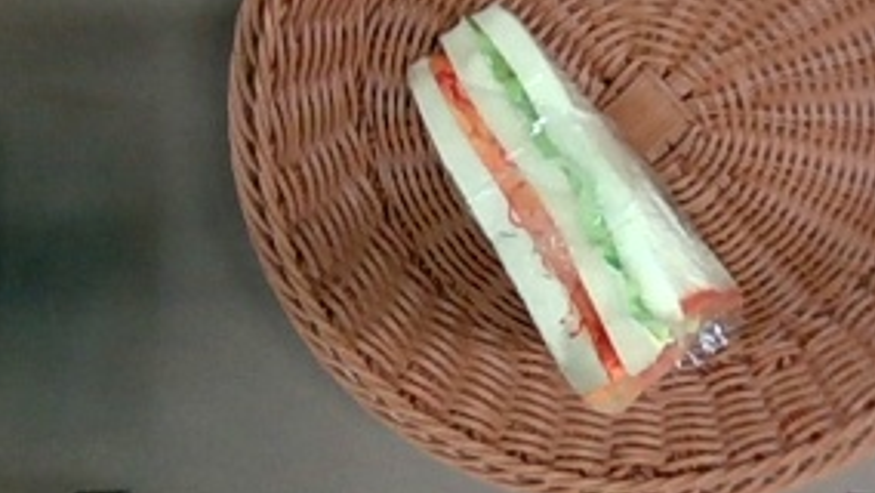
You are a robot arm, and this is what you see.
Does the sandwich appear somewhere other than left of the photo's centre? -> Yes
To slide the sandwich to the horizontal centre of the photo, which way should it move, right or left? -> Left
